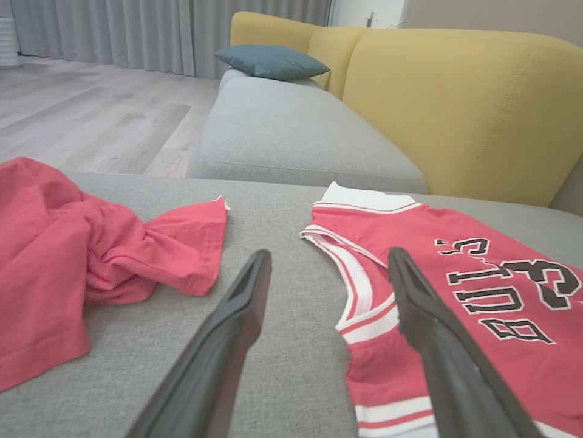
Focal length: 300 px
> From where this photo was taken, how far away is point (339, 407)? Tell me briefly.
0.183 metres.
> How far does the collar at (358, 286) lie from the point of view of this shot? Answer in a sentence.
It's 0.251 metres away.
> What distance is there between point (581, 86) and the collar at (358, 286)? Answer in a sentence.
My estimate is 0.700 metres.
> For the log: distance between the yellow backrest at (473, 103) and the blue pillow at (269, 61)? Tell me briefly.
Looks like 1.215 metres.
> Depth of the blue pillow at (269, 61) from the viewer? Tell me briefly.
1.579 metres or so.
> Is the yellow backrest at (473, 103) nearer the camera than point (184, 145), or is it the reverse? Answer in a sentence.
The yellow backrest at (473, 103) is closer.
